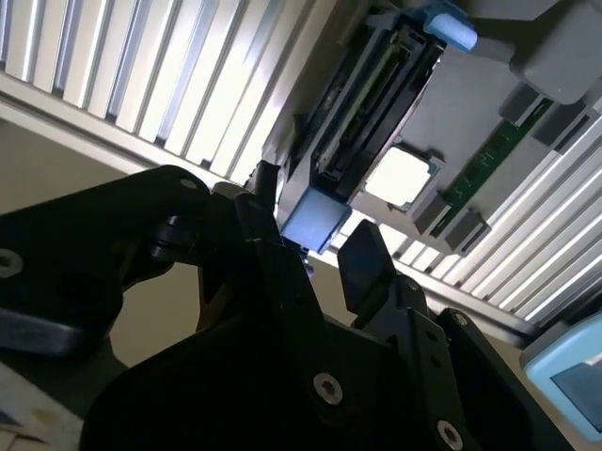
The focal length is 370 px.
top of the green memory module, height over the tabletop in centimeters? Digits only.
2.5
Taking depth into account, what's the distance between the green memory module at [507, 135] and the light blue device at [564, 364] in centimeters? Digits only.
27.2
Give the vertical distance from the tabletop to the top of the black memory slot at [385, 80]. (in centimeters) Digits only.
15.3
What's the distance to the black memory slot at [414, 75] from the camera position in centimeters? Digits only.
13.1
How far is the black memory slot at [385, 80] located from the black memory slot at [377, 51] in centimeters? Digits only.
2.6
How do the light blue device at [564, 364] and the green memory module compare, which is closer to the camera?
green memory module
